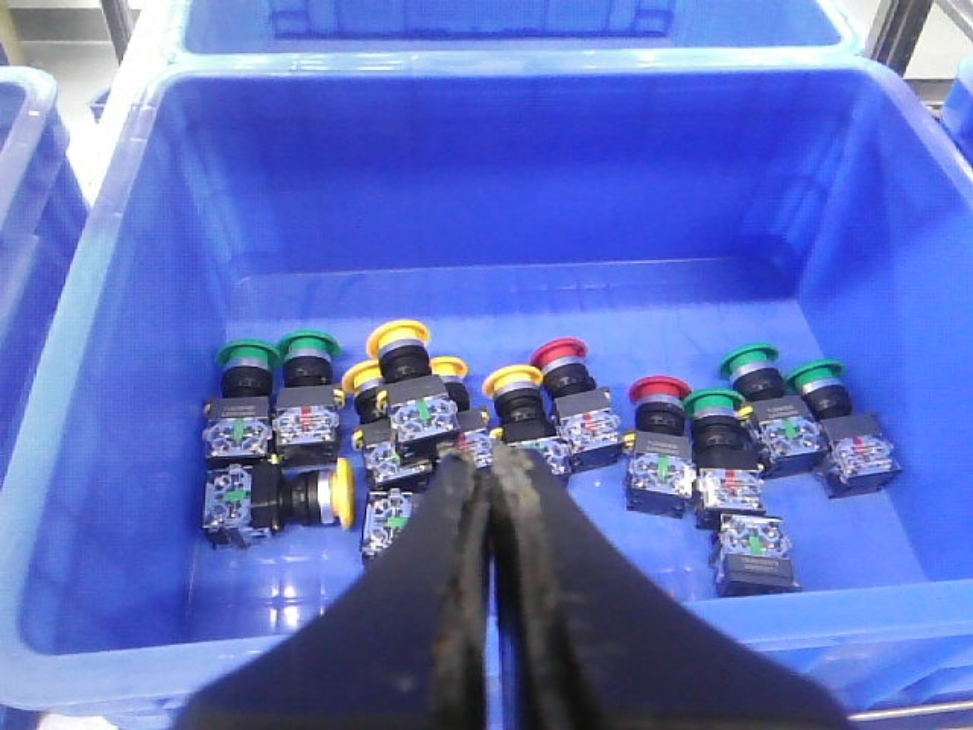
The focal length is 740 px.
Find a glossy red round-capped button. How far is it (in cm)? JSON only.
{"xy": [657, 384], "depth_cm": 44.9}
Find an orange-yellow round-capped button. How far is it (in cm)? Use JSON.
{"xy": [393, 330], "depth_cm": 43.2}
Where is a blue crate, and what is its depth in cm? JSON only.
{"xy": [207, 26], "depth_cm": 48.6}
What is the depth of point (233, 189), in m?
0.463
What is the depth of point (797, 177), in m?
0.499
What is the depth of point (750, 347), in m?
0.464
